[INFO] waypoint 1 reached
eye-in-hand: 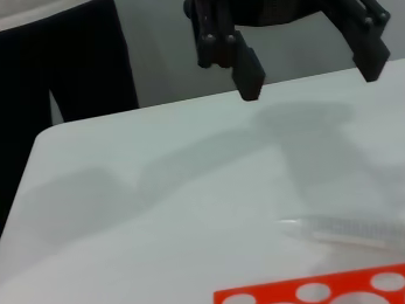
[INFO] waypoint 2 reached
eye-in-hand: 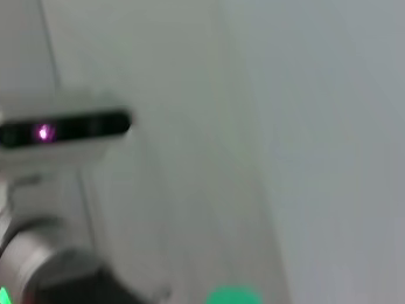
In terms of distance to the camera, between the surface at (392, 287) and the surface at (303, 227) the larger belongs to the surface at (303, 227).
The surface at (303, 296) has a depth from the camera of 0.911 m.
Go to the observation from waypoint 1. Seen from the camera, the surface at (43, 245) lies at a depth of 0.543 m.
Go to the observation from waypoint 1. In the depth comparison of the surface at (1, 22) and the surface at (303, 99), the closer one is the surface at (303, 99).
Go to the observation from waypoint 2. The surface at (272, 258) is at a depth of 1.246 m.
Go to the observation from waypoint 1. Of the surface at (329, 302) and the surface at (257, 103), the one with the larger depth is the surface at (257, 103).
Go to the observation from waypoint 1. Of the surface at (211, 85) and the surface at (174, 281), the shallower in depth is the surface at (174, 281).
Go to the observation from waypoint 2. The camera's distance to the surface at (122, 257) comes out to 1.884 m.
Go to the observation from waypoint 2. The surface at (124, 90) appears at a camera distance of 1.712 m.
